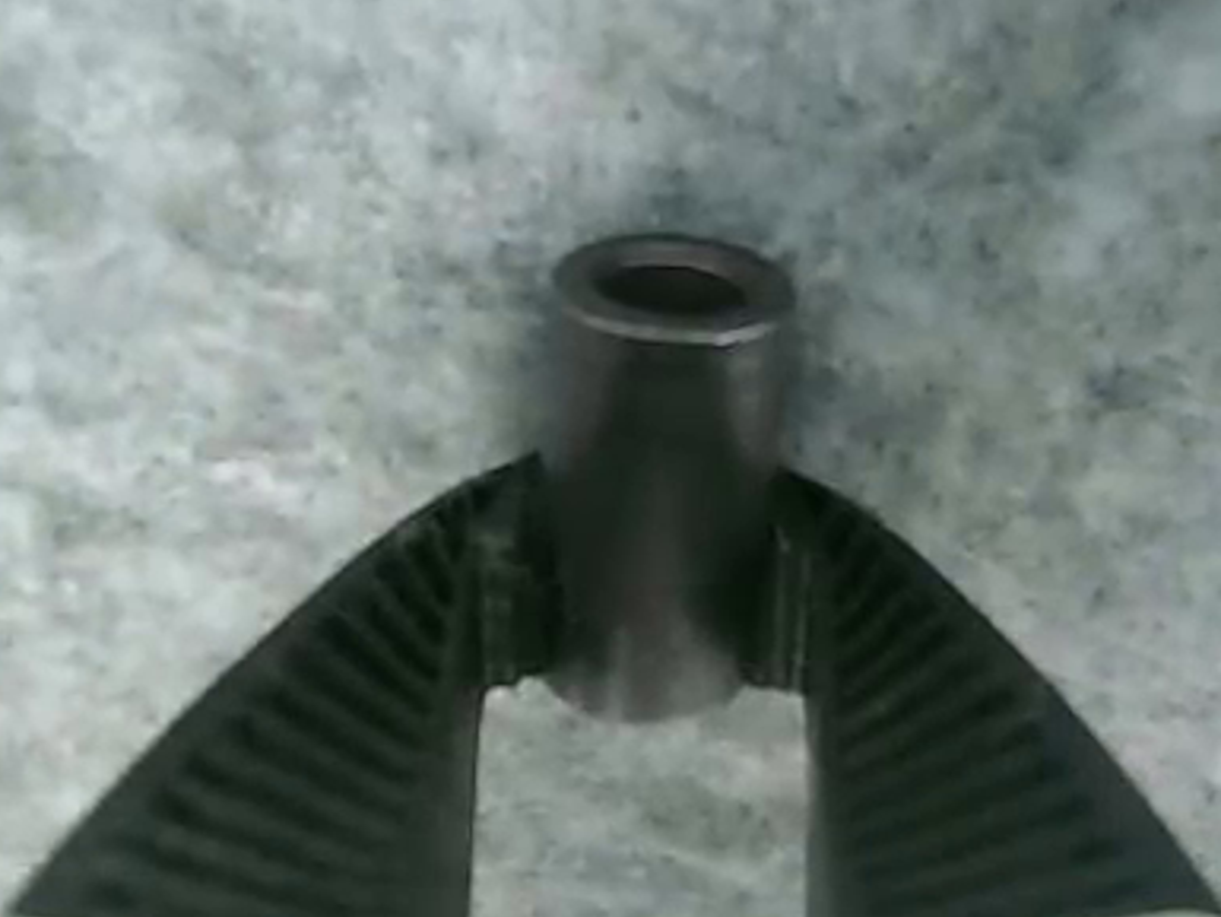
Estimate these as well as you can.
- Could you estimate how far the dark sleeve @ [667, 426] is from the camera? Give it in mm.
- Its depth is about 101 mm.
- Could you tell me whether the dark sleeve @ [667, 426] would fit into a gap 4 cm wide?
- yes
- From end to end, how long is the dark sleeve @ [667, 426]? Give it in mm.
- It measures roughly 39 mm.
